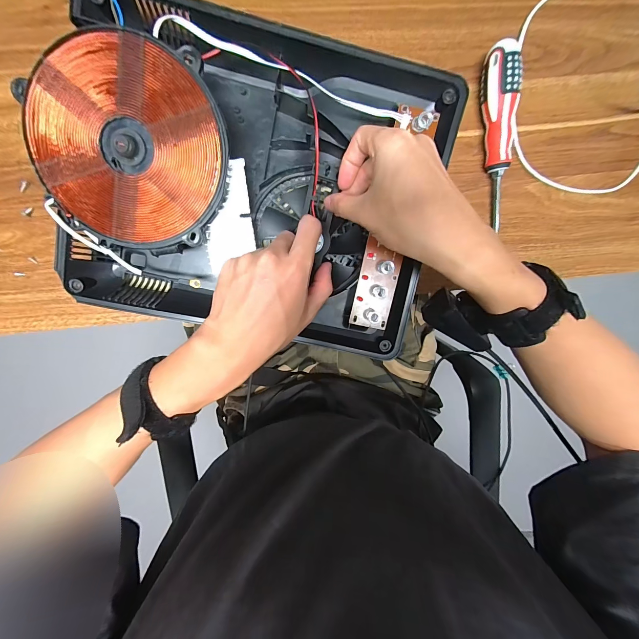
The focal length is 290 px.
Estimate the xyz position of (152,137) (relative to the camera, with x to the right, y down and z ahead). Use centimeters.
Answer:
(-13.7, -15.0, 23.8)

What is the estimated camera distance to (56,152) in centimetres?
23.7

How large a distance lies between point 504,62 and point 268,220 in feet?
0.92

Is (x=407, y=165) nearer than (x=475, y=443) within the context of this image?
Yes

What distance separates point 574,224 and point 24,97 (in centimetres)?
55.9

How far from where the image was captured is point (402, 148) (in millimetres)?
201

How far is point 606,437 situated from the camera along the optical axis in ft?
0.80

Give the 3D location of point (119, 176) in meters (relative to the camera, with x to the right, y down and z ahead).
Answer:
(-0.169, -0.121, 0.245)

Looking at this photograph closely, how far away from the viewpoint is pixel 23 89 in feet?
0.74

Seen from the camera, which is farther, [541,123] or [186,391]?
[541,123]

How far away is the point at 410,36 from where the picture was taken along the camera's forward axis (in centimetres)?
31.0

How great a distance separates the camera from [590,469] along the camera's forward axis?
0.24 metres

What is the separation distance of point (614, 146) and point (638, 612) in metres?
0.44

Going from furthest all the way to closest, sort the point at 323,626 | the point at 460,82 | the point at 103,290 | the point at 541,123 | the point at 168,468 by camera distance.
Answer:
the point at 168,468 → the point at 541,123 → the point at 103,290 → the point at 460,82 → the point at 323,626

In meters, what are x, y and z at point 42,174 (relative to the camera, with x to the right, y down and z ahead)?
(-0.230, -0.121, 0.241)

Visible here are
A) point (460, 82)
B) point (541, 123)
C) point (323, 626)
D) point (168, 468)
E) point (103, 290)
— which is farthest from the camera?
point (168, 468)

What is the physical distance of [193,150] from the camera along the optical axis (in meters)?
0.24

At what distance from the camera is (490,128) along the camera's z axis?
309 mm

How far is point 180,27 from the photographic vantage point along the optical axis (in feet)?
0.77

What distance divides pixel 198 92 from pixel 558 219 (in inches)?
16.11

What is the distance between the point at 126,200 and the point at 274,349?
18.3 cm

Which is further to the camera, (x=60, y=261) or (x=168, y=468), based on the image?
(x=168, y=468)

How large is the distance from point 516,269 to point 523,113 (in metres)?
0.26
